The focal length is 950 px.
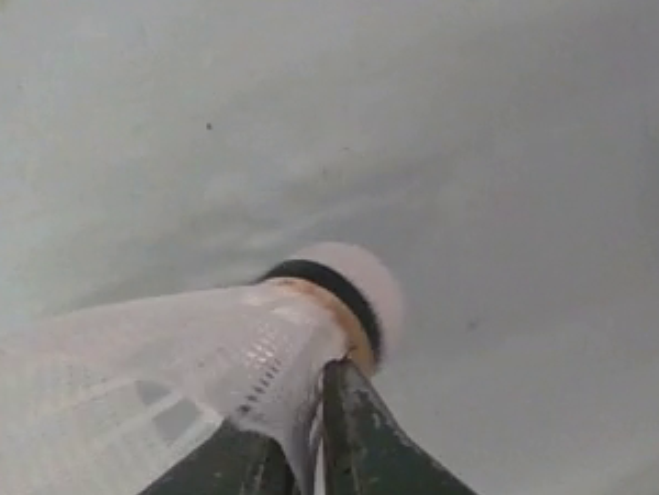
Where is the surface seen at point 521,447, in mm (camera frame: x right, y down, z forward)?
(43, 45, 212)

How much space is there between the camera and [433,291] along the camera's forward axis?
19.5 cm

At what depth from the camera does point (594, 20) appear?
0.668ft

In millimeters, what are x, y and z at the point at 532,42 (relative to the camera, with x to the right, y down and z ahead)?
(42, -42, 197)

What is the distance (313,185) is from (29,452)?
0.070m

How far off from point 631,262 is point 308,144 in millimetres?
87

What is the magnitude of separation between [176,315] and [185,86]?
0.041 metres

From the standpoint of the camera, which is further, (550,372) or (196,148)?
(550,372)

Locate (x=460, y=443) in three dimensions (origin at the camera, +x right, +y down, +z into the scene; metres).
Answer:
(0.028, 0.042, 0.204)

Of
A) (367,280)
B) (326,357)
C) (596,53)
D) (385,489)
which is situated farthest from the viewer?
(596,53)

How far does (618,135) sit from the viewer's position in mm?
211

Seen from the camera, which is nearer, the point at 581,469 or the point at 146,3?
the point at 146,3

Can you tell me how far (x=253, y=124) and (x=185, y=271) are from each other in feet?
0.096

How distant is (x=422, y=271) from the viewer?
7.60 inches

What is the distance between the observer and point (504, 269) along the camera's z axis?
20.2cm

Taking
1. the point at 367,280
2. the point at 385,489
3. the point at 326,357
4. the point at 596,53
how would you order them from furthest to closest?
the point at 596,53, the point at 367,280, the point at 326,357, the point at 385,489

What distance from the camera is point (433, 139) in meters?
0.190

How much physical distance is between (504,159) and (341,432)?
4.11 inches

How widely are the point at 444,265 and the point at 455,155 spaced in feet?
0.074

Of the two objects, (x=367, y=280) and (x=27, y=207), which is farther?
(x=367, y=280)

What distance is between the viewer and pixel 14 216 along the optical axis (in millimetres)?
155

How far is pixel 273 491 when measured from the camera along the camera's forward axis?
9.1 centimetres

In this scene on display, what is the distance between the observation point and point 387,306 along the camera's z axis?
187 millimetres
